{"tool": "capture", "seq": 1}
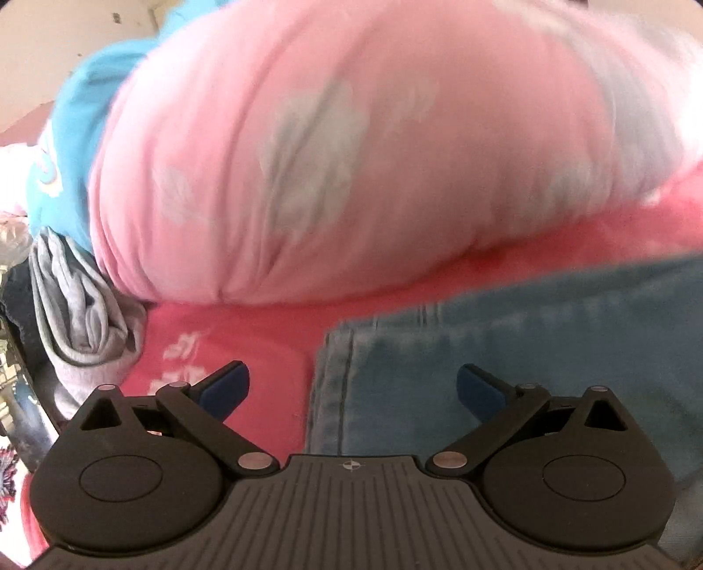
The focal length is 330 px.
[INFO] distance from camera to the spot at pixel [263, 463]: 6 centimeters
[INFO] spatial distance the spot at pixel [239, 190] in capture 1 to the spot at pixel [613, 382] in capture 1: 22 centimeters
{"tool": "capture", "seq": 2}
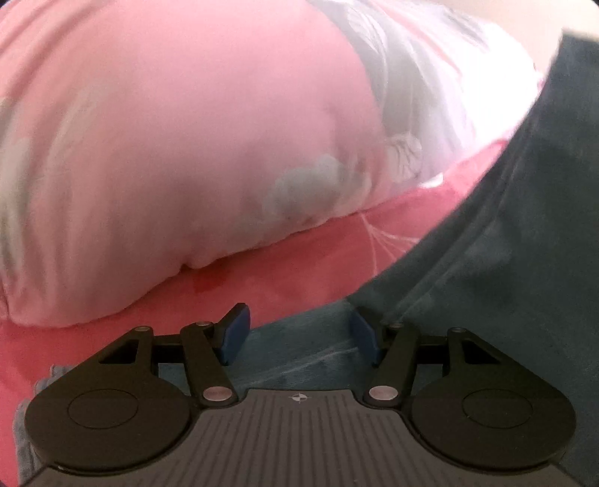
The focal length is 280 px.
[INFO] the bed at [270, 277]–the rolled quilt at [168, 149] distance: 12 centimeters
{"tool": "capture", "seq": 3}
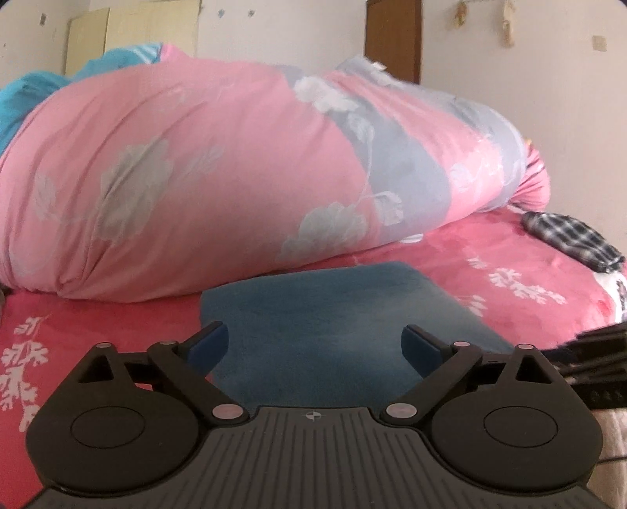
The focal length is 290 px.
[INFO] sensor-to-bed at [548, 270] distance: 38 centimeters
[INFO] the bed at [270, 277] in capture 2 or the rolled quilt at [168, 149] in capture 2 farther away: the bed
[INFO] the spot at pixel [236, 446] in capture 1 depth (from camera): 7 centimeters
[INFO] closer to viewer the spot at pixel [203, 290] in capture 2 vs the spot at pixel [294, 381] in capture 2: the spot at pixel [294, 381] in capture 2
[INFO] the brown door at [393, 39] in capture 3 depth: 167 centimeters
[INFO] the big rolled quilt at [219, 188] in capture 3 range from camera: 26 centimeters
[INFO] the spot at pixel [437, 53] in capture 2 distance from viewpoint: 21 centimeters
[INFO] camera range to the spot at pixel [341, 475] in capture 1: 6 centimeters
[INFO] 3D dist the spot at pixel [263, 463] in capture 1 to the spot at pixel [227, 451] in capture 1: 1 centimeter
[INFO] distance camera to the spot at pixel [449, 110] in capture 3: 50 centimeters
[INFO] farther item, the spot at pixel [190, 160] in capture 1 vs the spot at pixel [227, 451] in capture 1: the spot at pixel [190, 160] in capture 1
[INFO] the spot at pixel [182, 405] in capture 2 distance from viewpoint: 5 centimeters
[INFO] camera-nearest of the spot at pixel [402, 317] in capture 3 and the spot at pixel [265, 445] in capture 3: the spot at pixel [265, 445] in capture 3
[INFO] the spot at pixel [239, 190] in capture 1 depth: 16 centimeters
